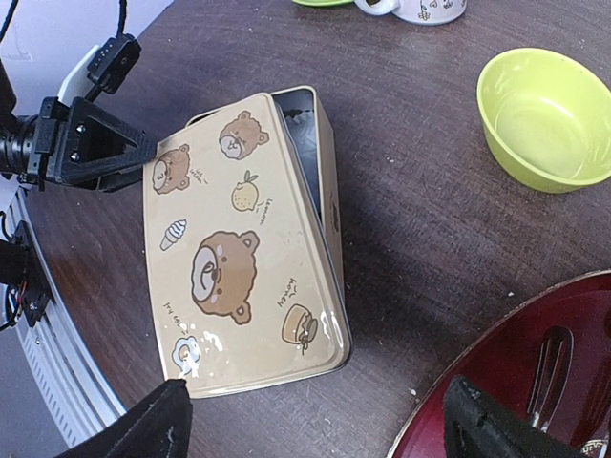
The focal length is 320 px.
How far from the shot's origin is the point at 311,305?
0.158 meters

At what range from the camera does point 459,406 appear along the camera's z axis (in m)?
0.078

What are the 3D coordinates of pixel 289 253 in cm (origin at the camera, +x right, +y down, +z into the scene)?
(-1.1, 1.4, 17.0)

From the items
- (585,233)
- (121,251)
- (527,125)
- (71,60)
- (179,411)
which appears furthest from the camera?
(71,60)

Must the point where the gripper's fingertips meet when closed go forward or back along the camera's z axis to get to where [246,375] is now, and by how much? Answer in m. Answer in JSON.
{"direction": "forward", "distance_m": 0.065}

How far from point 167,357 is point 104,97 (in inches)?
17.81

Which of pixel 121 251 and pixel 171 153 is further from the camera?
pixel 121 251

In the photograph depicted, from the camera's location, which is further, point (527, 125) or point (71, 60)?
point (71, 60)

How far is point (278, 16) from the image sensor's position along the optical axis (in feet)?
1.128

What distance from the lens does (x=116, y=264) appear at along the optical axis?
294 mm

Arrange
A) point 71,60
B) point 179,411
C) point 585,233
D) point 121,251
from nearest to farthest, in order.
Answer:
point 179,411 < point 585,233 < point 121,251 < point 71,60

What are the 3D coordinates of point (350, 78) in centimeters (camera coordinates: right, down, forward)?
(3.7, -13.6, 27.6)

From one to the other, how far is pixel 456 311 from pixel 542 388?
0.253ft

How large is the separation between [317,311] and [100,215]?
1.011ft

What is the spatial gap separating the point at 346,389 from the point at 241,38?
1.278 feet

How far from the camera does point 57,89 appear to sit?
0.424 metres

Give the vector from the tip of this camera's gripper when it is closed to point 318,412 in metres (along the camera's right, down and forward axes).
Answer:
(0.004, 0.073, 0.104)

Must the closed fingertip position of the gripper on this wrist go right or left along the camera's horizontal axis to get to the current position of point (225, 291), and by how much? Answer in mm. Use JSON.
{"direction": "left", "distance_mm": 49}

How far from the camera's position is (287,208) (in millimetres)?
179

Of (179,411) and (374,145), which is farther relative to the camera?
(374,145)

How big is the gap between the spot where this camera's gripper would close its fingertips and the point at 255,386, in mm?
76

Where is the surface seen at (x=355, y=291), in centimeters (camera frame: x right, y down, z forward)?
(3.1, 4.4, 21.6)

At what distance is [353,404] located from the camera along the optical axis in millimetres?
192

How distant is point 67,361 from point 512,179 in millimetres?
478

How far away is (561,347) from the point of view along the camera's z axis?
0.435 feet

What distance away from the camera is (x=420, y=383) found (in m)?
0.184

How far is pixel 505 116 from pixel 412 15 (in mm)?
144
